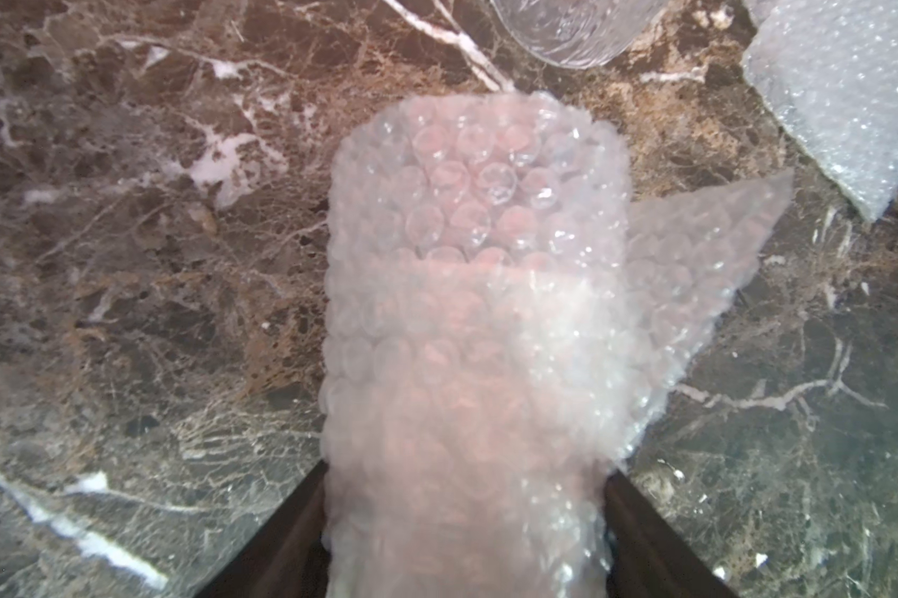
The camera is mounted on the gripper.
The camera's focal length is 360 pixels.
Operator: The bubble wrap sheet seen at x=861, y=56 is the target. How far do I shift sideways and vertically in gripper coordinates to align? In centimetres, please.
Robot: right 23.7 centimetres, up 9.9 centimetres
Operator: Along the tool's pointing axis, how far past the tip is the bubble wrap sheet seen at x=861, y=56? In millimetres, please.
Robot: 180 millimetres
